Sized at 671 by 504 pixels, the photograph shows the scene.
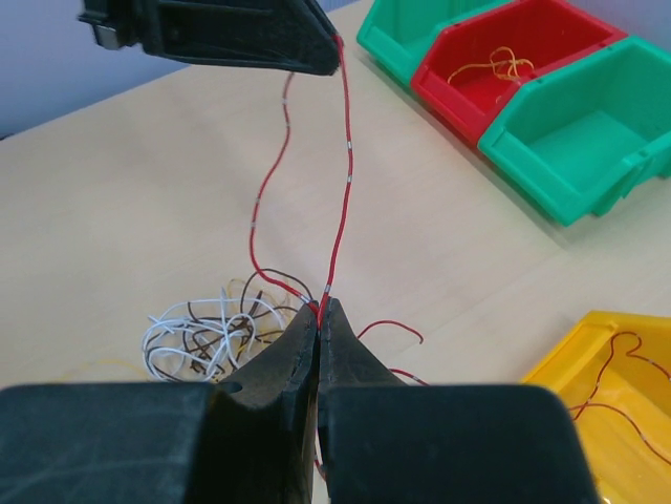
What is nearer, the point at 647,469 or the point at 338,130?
the point at 647,469

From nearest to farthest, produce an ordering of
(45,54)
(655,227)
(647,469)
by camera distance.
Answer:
(647,469) → (655,227) → (45,54)

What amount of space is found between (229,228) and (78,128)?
290 mm

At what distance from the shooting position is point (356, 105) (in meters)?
0.505

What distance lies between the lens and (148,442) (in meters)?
0.031

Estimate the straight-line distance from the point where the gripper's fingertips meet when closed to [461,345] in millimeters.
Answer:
215

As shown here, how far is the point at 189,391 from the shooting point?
0.111 ft

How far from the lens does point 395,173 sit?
0.438 metres

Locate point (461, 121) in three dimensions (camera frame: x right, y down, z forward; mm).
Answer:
(128, -137, 424)

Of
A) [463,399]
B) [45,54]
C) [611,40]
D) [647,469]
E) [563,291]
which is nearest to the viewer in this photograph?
[463,399]

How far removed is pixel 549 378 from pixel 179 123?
48.6 centimetres

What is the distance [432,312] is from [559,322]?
10.1 centimetres

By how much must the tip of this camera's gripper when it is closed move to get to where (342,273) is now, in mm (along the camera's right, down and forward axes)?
(10, -2, 226)

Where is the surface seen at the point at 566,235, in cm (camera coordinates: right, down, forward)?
(21.0, -1.7, 37.7)

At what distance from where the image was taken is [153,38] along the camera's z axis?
18.1 cm

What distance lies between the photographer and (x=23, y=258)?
0.417 m

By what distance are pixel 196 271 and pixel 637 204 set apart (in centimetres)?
42.3

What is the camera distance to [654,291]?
1.116 feet

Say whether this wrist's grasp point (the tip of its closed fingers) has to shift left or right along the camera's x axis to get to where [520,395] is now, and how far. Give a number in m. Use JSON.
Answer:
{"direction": "right", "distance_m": 0.020}

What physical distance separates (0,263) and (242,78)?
14.05 inches

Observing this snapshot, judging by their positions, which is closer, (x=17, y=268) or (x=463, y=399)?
(x=463, y=399)

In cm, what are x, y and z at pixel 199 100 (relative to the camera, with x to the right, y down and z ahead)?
(-18.1, -20.2, 54.1)

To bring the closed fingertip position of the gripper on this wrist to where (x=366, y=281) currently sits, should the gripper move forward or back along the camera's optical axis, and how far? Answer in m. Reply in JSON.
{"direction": "forward", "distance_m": 0.219}

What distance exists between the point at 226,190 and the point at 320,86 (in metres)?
0.197

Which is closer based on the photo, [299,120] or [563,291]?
[563,291]

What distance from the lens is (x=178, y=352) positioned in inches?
13.56

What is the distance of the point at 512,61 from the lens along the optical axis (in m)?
0.503
